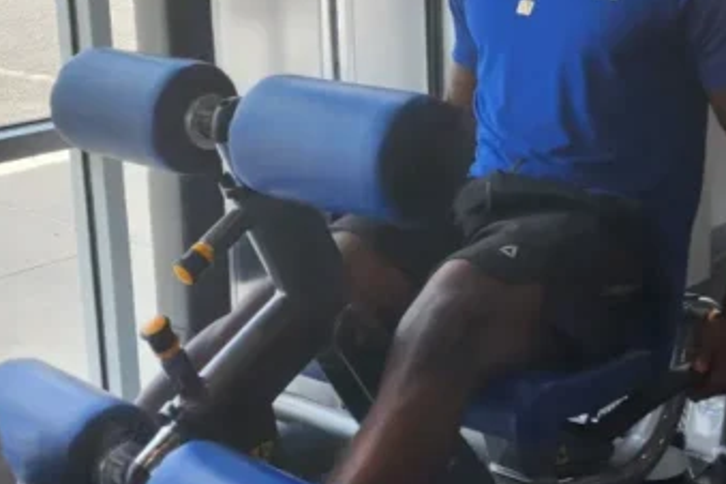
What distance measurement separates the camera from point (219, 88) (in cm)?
172

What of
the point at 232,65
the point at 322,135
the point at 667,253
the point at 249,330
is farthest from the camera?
the point at 232,65

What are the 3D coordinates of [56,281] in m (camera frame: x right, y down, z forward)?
(-0.89, 0.12, 4.17)

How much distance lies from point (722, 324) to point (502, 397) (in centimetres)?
42

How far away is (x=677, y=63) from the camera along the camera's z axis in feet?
6.79

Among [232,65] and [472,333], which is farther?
[232,65]

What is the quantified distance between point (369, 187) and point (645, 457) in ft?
3.58

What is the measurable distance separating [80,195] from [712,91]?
123 centimetres

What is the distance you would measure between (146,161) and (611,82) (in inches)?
29.0

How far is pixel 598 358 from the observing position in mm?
1965

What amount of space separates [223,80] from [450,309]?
408mm

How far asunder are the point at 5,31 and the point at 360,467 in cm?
368

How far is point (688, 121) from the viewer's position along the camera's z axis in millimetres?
2108

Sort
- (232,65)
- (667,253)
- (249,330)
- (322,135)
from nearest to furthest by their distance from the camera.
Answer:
(322,135) → (249,330) → (667,253) → (232,65)

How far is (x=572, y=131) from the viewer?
211 cm

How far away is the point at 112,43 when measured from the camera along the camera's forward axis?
105 inches

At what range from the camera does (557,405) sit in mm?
1869

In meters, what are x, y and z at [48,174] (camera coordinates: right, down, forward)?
(-1.20, -0.26, 5.47)

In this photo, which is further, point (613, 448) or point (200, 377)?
point (613, 448)

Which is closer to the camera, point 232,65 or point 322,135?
point 322,135

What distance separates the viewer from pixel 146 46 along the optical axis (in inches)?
96.4

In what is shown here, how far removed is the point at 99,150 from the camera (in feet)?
5.89

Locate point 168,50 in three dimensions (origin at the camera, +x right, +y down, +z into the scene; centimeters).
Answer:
(-33, -33, 241)
